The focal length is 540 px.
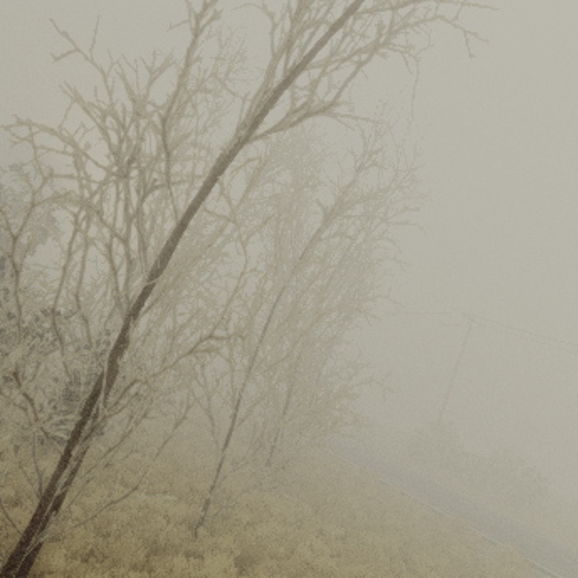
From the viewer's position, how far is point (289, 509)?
46.4ft

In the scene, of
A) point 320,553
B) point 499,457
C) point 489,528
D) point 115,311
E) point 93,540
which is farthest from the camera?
point 499,457

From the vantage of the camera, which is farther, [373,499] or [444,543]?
[373,499]

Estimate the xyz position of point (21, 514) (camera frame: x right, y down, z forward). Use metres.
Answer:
(-4.26, 3.67, 9.43)

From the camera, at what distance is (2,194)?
20274mm

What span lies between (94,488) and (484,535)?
50.6 feet

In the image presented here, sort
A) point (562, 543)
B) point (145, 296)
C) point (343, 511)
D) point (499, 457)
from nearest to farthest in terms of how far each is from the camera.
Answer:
point (145, 296) → point (343, 511) → point (562, 543) → point (499, 457)

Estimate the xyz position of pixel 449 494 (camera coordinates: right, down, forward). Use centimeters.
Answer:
(841, 1059, 2719)

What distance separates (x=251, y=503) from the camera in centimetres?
1348

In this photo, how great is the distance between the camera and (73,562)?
8317 millimetres

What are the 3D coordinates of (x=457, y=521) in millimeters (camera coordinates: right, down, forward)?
(6466, 8749, 19870)

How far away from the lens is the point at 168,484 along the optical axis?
13021 mm

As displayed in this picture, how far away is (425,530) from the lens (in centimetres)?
1832

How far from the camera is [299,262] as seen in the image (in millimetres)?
12328

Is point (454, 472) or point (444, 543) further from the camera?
point (454, 472)

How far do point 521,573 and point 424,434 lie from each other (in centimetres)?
2673

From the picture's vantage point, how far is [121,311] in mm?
7682

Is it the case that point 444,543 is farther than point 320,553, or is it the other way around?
point 444,543

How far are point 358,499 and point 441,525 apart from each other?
3.24 m

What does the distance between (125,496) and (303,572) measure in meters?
4.13
